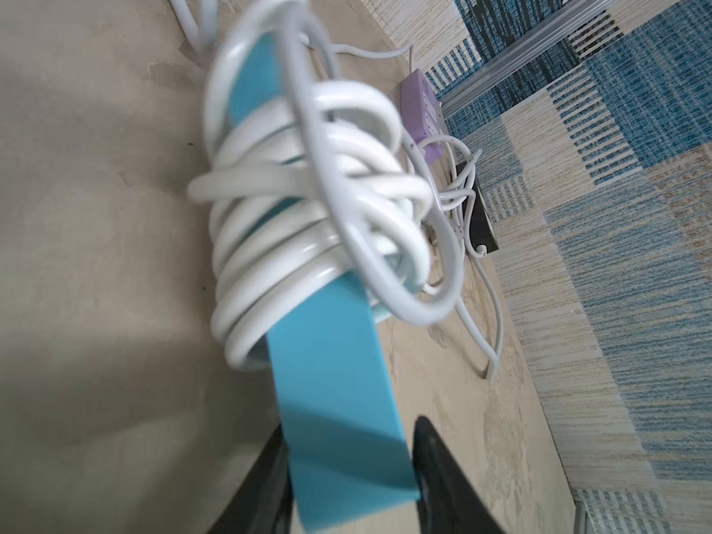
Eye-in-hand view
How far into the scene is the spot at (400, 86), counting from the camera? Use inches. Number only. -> 16.4
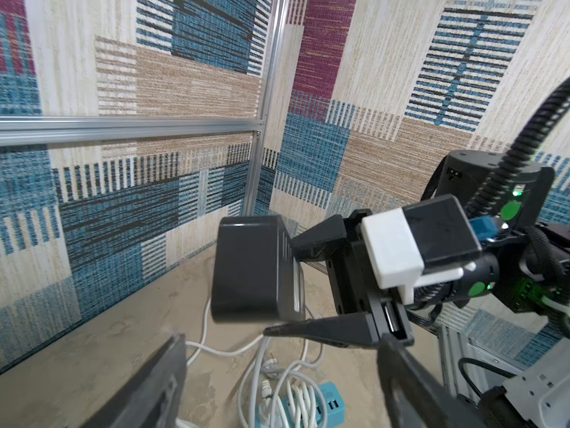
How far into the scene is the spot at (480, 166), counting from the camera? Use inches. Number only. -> 7.5
